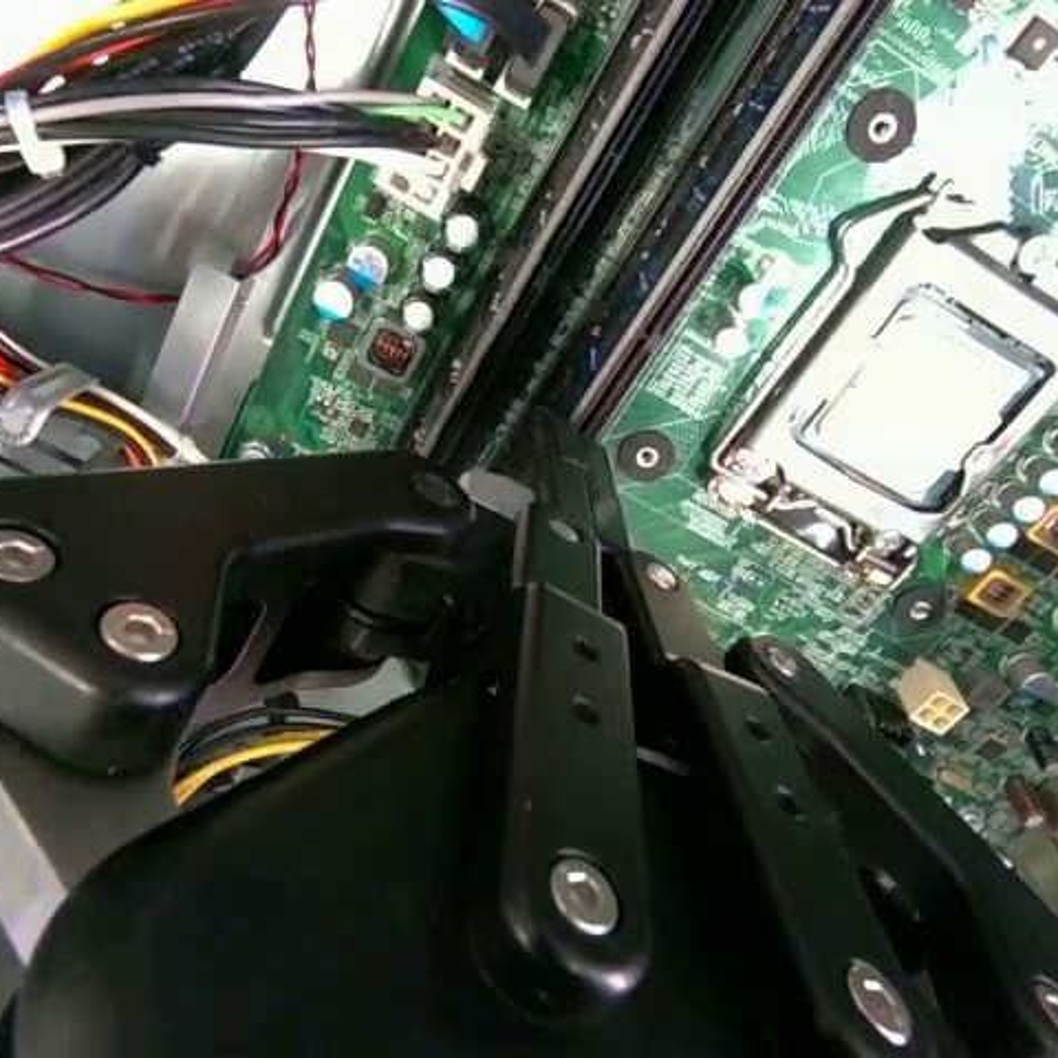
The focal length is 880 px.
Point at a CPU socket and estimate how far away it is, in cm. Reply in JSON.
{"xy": [940, 340], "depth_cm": 16.6}
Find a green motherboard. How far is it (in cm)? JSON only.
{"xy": [959, 512], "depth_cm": 18.6}
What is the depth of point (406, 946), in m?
0.062
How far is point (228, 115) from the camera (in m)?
0.114
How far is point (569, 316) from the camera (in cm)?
17.0
